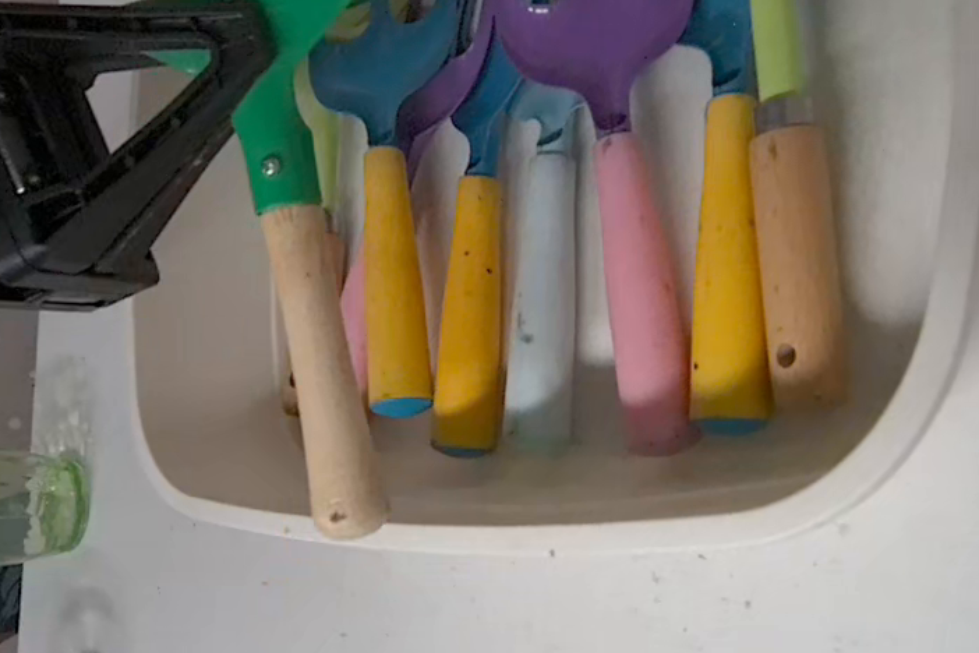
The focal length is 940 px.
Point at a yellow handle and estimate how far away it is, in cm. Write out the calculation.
Location: (731, 385)
Opposite edges: (731, 94), (731, 433)
Size in the image = 433 - 94 = 339 px
Real size ≈ 10.1 cm
Distance = focal length · real size / size in the image = 940 · 10.1 / 339 = 28.0 cm
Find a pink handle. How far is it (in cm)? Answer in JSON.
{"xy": [638, 246], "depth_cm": 31.6}
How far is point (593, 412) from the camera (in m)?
0.35
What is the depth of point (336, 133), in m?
0.43
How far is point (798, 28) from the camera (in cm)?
30.9
